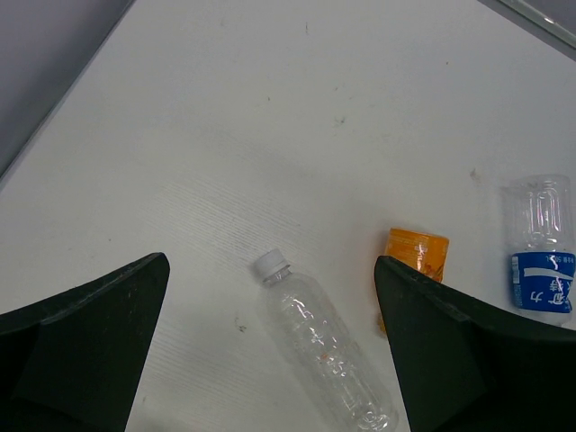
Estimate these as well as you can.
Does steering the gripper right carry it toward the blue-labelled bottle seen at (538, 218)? yes
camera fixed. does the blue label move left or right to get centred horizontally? left
